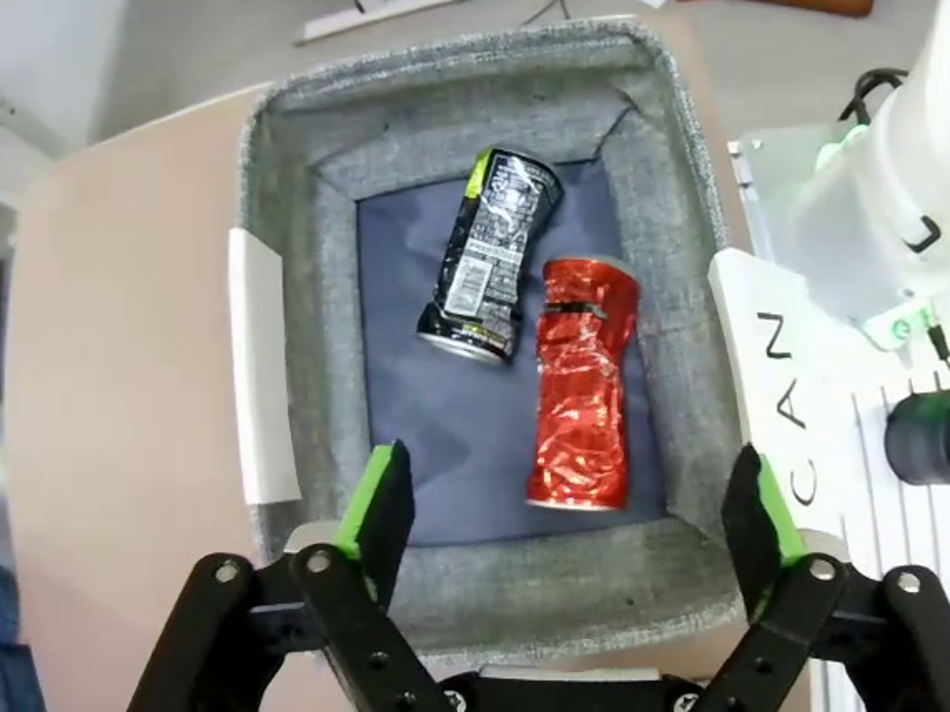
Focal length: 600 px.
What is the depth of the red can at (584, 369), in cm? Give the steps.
True size ≈ 12.5 cm
Opposite edges: (576, 508), (591, 259)
Apparent size = √((591 - 576)² + (508 - 259)²) = 249 px
Distance from the camera = focal length · true size / apparent size = 600 · 12.5 / 249 = 30.1 cm
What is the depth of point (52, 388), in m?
0.345
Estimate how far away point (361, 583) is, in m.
0.095
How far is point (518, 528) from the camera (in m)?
0.315
